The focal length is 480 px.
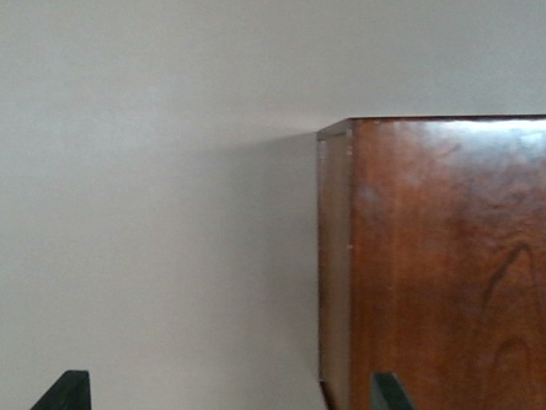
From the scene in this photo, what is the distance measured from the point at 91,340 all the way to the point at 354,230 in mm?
420

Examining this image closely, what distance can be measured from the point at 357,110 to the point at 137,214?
1.051 ft

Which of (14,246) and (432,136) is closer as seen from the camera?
(432,136)

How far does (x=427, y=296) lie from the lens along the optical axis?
17.07 inches

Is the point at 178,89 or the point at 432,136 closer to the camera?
the point at 432,136

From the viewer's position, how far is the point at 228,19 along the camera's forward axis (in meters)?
0.610

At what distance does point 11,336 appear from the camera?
0.636m

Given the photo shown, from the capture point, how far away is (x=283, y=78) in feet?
2.032

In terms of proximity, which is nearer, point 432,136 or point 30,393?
point 432,136

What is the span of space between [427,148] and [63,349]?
537 mm

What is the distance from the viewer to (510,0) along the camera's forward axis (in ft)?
2.042

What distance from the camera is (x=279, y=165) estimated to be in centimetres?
62.9

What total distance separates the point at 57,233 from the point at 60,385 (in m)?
0.537

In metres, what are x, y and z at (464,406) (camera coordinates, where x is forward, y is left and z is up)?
(0.445, -0.179, -0.190)

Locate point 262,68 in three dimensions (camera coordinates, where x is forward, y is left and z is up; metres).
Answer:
(0.617, 0.014, 0.175)

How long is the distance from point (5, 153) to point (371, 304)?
0.502 m

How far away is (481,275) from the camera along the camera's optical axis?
17.09 inches

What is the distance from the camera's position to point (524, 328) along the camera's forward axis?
0.441 metres

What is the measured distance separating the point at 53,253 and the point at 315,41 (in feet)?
1.455

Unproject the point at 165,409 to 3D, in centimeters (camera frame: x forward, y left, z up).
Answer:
(65.3, 15.1, -28.6)

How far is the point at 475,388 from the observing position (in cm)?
44.4
